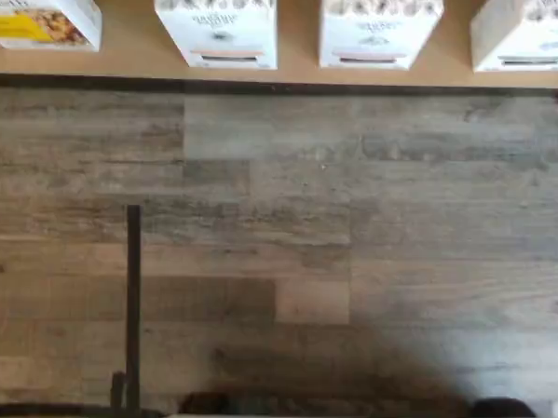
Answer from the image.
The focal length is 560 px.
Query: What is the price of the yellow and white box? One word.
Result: Unknown
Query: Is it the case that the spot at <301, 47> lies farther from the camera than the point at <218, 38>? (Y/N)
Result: Y
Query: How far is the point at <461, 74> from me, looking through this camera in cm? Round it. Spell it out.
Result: Seventy-six centimetres
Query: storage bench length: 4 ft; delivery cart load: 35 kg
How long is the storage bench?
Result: The storage bench is 4 ft long.
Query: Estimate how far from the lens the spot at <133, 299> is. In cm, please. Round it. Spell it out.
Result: Eighty-two centimetres
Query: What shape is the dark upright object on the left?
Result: It is a long, thin, straight bar.
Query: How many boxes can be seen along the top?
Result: Four boxes
